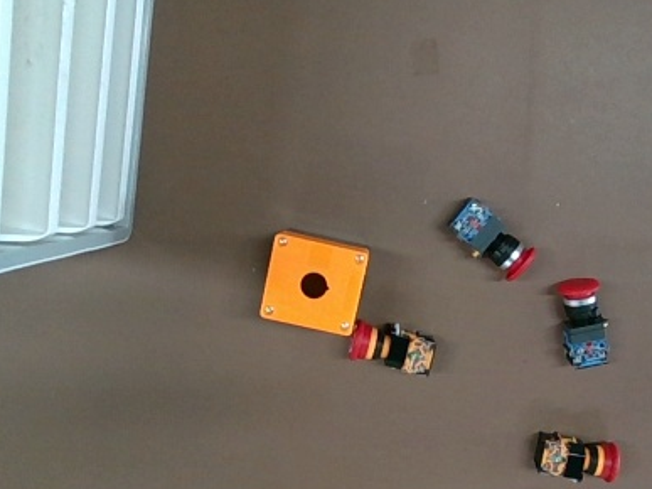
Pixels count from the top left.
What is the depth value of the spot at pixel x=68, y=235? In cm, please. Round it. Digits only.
51
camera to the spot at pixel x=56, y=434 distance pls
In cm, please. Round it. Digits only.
63
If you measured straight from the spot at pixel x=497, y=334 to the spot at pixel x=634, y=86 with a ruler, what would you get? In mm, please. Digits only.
251
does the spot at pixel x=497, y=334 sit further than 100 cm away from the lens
No
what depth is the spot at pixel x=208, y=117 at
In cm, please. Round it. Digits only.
59
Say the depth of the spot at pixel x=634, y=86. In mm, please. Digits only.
557
